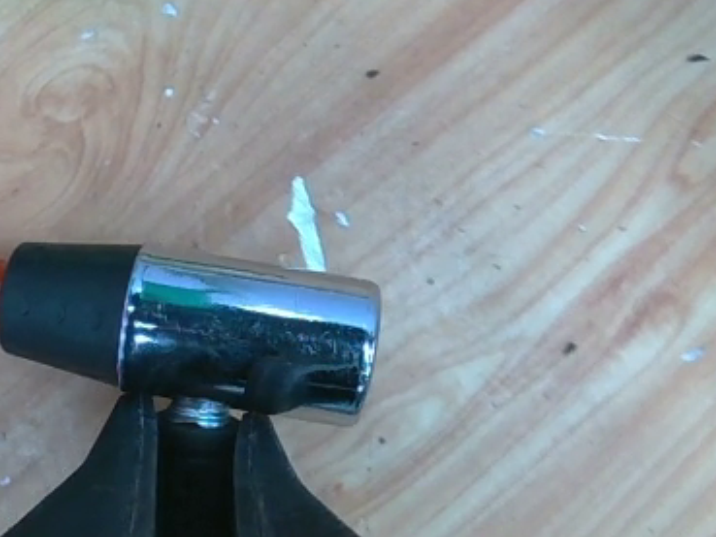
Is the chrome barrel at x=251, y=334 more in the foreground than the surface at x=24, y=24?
yes
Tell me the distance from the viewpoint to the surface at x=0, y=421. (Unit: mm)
About 151 millimetres.
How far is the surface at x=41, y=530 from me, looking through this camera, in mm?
82 millimetres, roughly.
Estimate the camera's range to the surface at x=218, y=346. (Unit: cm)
About 12.6 centimetres from the camera.
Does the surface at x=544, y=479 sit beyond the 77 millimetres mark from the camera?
yes
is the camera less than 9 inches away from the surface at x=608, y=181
yes
